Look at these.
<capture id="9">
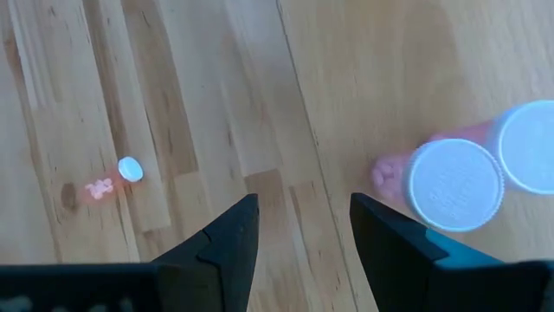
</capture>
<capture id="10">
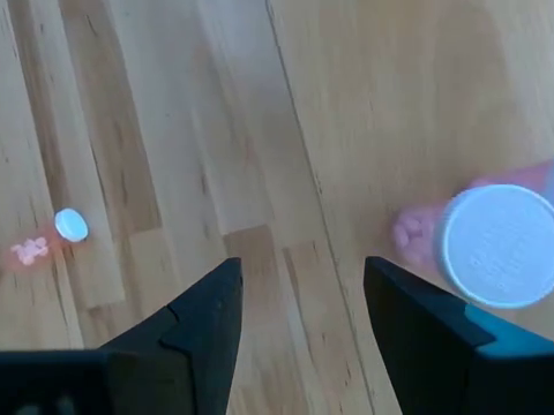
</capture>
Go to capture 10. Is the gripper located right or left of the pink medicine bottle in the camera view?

right

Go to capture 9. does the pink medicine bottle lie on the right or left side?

left

